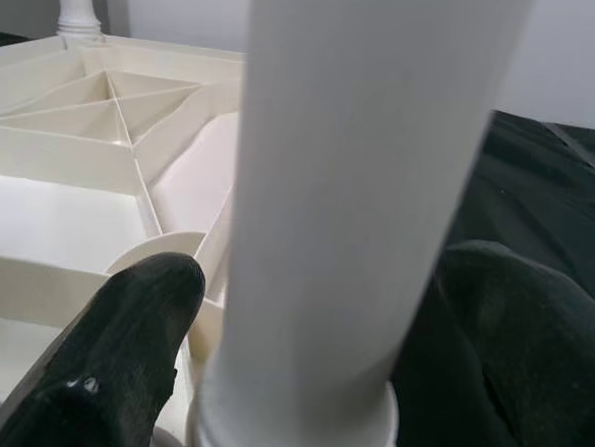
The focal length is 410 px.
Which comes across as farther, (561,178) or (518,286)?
(561,178)

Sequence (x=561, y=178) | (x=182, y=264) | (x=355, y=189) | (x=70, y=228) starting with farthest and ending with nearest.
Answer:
(x=561, y=178)
(x=70, y=228)
(x=182, y=264)
(x=355, y=189)

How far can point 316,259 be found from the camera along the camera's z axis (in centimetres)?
6.6

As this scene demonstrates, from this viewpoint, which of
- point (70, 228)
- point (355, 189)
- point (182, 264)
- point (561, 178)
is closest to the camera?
point (355, 189)

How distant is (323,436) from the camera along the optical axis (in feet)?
0.275

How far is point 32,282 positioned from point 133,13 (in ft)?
1.690

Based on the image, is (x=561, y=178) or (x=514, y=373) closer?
(x=514, y=373)

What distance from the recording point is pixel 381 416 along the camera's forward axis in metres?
0.090

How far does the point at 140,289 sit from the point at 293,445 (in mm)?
45

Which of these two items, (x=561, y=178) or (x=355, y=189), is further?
(x=561, y=178)

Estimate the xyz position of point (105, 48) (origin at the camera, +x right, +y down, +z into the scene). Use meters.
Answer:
(-0.222, -0.202, 0.463)

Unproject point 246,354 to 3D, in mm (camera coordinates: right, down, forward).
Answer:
(-10, 27, 83)

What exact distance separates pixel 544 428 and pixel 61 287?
0.489ft

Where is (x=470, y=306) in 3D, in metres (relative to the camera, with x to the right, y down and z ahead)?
(0.035, 0.017, 0.084)

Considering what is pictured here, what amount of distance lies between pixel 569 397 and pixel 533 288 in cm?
1.7

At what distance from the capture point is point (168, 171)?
0.268 metres

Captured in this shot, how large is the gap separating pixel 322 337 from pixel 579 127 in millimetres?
544

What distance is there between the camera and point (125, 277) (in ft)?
0.246

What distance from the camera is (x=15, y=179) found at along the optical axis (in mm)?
234

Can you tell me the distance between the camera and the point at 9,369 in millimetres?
132

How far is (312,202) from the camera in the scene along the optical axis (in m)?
0.062

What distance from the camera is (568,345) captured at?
62 mm

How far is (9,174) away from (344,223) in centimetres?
25.0
